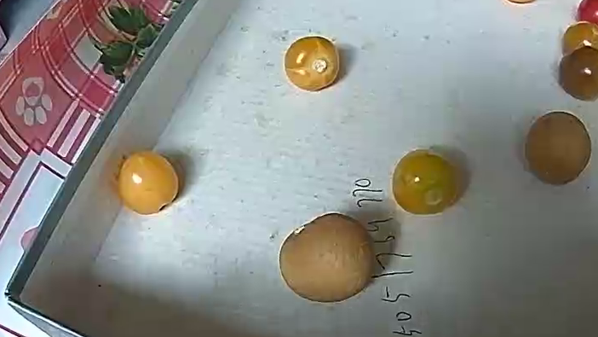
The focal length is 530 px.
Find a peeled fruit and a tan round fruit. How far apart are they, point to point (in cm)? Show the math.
Peeled fruit: at (146, 183), depth ≈ 17.5 cm
Tan round fruit: at (326, 259), depth ≈ 14.4 cm
Gap across the image ≈ 6.2 cm
Depth gap = 17.5 - 14.4 = 3.1 cm
Straight-line distance = √(gap across the image² + depth gap²) = √(6.2² + 3.1²) = 6.9 cm
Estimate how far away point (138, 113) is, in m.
0.188
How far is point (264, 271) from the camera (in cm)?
16.8
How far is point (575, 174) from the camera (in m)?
0.162
